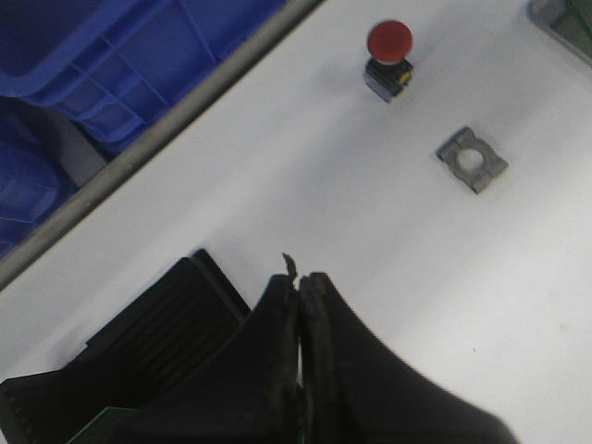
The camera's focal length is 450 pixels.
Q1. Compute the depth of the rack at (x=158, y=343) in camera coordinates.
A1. 399 mm

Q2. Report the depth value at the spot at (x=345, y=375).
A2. 72 mm

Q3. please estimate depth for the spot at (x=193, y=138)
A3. 481 mm

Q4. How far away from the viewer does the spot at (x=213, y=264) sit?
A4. 441 mm

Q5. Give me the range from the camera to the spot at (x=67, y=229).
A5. 478 mm

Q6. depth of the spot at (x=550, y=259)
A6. 395 mm

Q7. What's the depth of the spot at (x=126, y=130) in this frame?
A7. 438 mm

